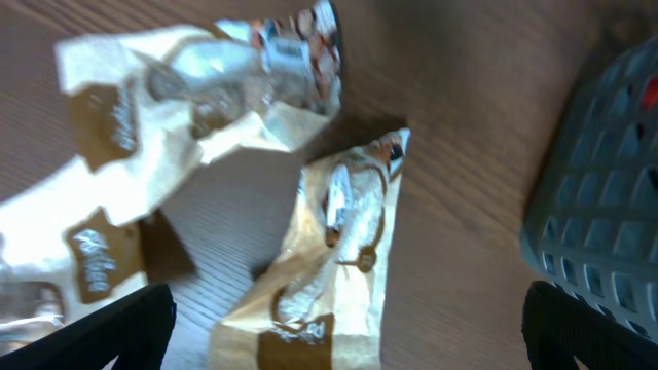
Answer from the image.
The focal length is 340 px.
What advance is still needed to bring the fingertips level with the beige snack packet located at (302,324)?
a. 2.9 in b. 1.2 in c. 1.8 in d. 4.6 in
d
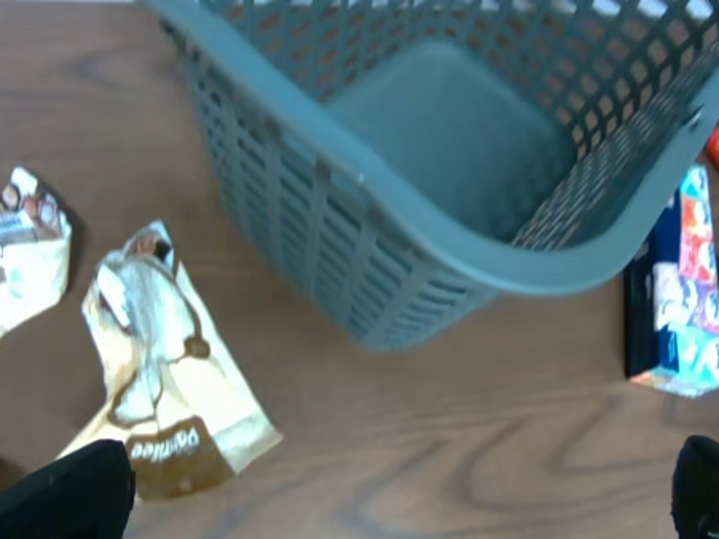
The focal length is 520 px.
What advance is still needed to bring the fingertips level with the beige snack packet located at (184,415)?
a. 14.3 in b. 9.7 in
b
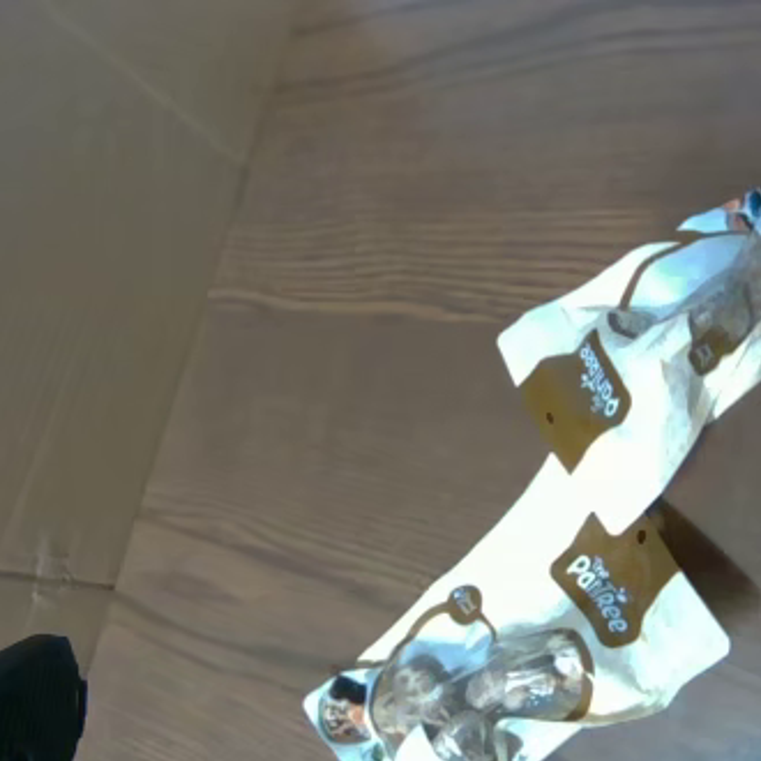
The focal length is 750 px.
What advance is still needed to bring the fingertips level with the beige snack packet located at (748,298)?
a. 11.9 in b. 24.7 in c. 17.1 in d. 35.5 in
a
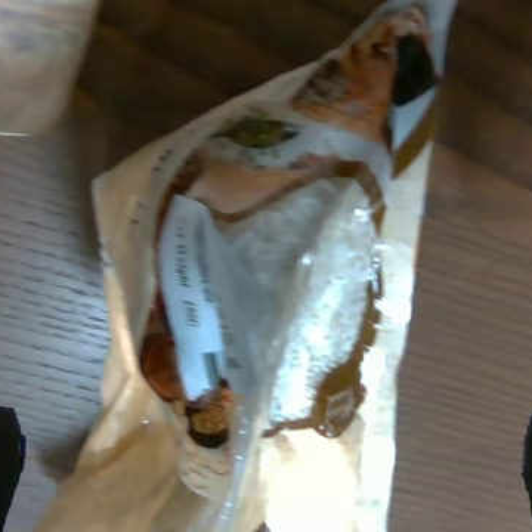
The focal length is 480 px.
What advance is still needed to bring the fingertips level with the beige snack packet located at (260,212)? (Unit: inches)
0.4 in
